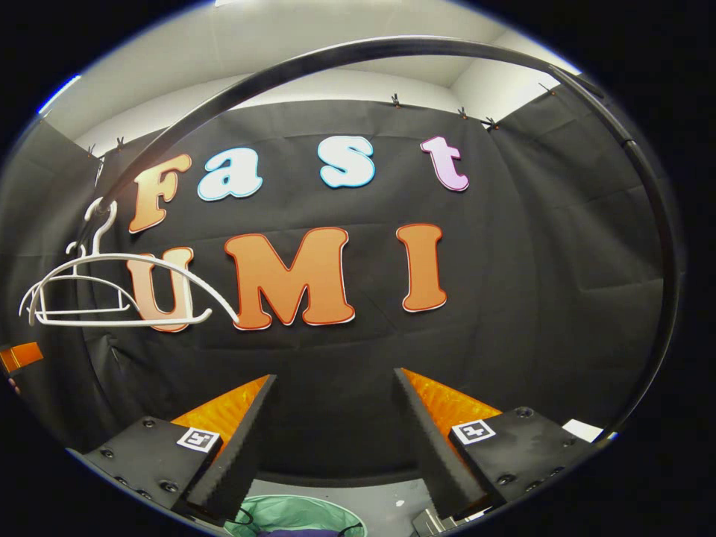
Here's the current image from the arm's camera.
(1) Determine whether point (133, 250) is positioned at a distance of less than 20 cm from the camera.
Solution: No.
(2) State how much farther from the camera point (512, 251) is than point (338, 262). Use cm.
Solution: Approx. 18.0 cm.
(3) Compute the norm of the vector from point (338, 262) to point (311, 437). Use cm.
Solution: Approx. 71.5 cm.
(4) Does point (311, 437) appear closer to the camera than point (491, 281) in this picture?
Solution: Yes.
